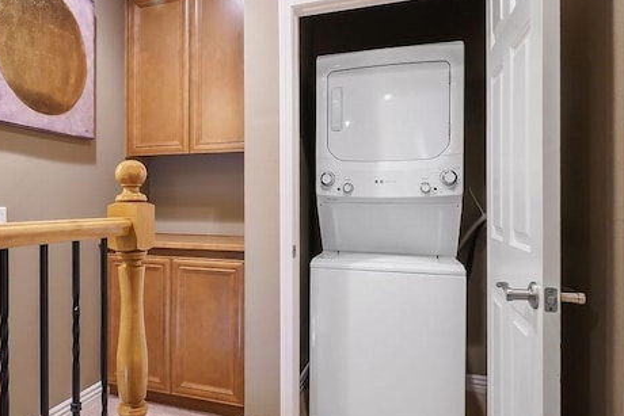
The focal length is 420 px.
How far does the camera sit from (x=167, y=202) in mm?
2961

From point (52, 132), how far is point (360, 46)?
1988 millimetres

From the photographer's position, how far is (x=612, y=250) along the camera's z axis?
1.03 meters

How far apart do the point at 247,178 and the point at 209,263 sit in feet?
1.82

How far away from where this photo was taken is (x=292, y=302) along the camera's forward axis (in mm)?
2012

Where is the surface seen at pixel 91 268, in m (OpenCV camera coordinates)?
(-1.31, 0.36, 2.42)

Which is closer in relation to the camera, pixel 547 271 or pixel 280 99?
pixel 547 271

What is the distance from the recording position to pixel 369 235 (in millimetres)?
2388

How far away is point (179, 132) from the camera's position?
2.58 m

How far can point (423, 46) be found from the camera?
86.7 inches

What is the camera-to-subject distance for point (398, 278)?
6.77 feet

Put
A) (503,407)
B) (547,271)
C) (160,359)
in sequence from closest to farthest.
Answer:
(547,271) < (503,407) < (160,359)

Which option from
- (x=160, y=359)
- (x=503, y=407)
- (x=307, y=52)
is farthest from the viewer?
(x=307, y=52)

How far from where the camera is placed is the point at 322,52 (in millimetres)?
2985

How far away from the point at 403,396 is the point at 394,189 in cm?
103

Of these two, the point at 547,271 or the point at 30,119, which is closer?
the point at 547,271

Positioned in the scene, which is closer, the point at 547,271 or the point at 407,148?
the point at 547,271

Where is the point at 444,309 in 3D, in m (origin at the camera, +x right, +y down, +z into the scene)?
(0.62, 0.48, 2.01)

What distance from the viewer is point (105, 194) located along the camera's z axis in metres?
2.56

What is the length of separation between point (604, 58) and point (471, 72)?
1.72 metres

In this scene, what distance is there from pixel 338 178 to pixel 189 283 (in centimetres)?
102

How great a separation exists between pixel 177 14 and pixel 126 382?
2.24 m

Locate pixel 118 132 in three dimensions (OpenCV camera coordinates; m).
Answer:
(-1.25, -0.49, 2.65)
